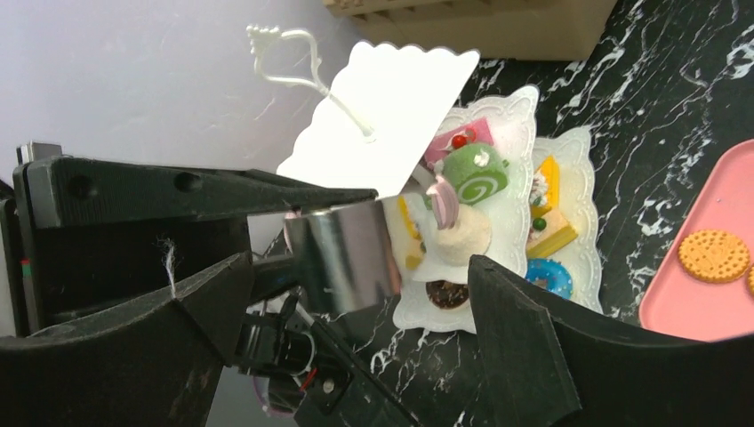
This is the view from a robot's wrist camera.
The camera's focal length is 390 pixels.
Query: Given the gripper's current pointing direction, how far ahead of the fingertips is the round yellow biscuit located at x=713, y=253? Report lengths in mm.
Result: 107
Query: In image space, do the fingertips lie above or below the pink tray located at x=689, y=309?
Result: Above
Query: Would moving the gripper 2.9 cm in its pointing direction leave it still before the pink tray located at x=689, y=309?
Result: Yes
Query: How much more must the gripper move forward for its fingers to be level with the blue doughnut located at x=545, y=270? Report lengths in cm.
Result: 13.2
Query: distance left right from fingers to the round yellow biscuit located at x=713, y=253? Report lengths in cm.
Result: right by 30.8
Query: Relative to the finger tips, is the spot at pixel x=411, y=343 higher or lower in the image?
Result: Lower
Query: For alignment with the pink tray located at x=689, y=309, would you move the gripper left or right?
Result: right
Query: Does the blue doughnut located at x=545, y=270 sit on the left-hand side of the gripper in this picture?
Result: No
